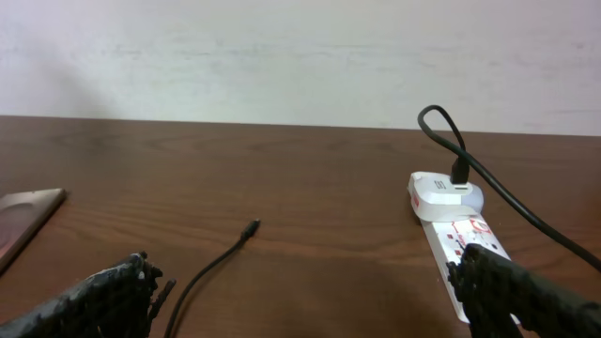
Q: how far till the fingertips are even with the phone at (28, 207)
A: 25.2 cm.
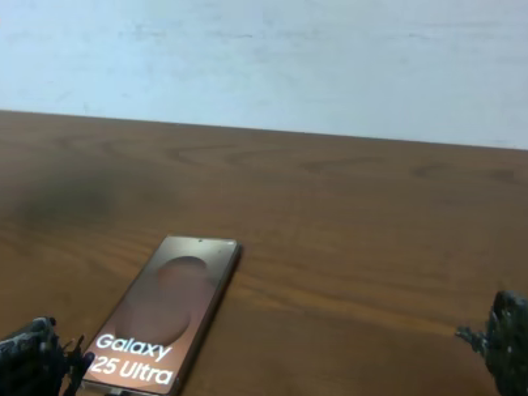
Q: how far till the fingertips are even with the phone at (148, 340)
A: 15.2 cm.
